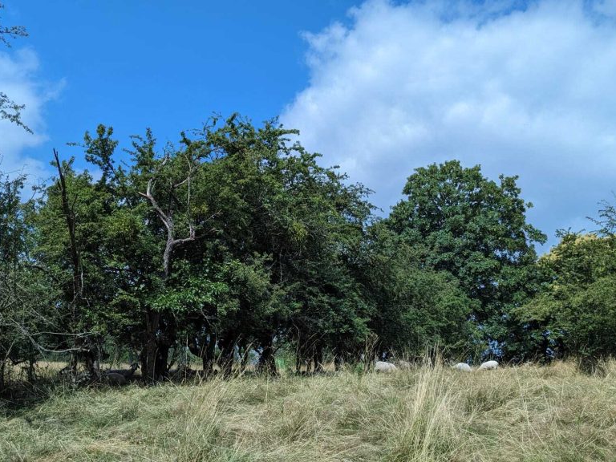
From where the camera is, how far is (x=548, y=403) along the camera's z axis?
6689 millimetres

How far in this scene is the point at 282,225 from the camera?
45.5 feet

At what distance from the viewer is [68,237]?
423 inches

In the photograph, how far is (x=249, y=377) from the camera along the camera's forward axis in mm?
9381

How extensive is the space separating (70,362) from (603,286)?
39.6ft

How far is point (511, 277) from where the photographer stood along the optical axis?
84.1ft

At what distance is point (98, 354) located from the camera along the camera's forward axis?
36.0 feet

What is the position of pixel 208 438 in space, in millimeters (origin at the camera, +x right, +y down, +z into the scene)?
(-1016, 2113, 5560)

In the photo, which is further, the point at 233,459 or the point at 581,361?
the point at 581,361

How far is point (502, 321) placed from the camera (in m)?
26.0

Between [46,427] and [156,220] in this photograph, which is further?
[156,220]

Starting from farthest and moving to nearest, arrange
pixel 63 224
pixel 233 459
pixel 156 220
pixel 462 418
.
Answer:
pixel 156 220 > pixel 63 224 > pixel 462 418 > pixel 233 459

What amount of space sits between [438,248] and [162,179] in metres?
17.2

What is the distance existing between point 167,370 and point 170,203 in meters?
4.22

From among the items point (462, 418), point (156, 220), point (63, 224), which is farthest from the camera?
point (156, 220)

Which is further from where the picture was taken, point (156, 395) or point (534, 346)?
point (534, 346)

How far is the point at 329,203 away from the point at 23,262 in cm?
889

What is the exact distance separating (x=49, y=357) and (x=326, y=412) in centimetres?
638

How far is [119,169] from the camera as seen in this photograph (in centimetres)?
1301

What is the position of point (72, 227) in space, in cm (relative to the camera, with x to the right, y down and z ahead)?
(-391, -6, 911)

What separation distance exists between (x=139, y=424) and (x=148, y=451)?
120 cm

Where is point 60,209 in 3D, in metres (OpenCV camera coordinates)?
(-5.22, -0.45, 11.59)

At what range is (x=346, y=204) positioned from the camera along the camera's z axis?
18.5 m
